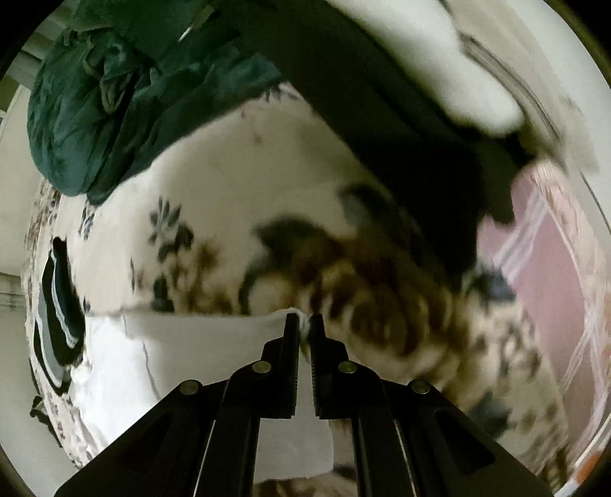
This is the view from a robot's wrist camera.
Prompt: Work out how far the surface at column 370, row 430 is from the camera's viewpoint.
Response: 49 mm

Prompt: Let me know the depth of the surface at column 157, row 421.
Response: 48 mm

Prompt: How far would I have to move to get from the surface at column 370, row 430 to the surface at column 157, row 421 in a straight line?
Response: 62 mm

